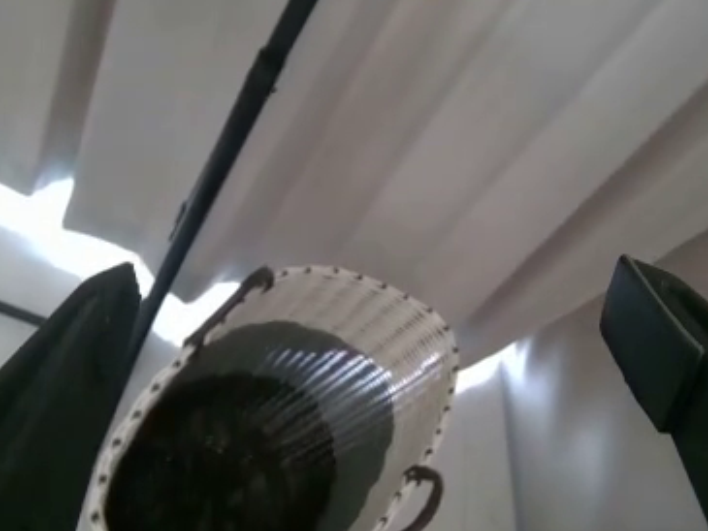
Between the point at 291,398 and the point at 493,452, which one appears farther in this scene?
the point at 493,452

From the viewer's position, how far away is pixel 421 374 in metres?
0.892

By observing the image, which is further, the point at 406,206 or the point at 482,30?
the point at 406,206

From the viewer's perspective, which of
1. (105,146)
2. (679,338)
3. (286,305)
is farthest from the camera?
(105,146)

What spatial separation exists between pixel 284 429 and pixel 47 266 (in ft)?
1.695

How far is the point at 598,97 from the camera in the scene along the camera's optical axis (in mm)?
993

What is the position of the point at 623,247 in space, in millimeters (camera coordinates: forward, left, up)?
(1241, -520, 35)

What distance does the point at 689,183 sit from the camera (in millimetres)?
1120

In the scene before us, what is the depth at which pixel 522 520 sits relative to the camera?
1294mm

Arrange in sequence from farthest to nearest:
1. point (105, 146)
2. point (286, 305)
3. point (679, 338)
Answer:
point (105, 146) → point (286, 305) → point (679, 338)

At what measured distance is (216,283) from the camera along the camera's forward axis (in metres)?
1.280

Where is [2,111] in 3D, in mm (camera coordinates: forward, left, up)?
(1119, 632, 278)

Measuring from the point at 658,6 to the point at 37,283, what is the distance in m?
1.063

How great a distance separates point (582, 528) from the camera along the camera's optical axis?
3.833 feet

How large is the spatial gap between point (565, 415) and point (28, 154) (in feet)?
3.882

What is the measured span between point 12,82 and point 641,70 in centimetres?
102.0

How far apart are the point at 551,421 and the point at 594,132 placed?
625mm

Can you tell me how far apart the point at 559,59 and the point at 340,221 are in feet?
1.577

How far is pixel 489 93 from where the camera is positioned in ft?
3.293

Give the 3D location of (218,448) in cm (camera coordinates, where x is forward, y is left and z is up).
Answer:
(110.0, 24.0, -32.5)

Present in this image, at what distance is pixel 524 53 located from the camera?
0.948 m

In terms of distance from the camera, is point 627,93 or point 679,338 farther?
point 627,93

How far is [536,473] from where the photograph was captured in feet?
4.318
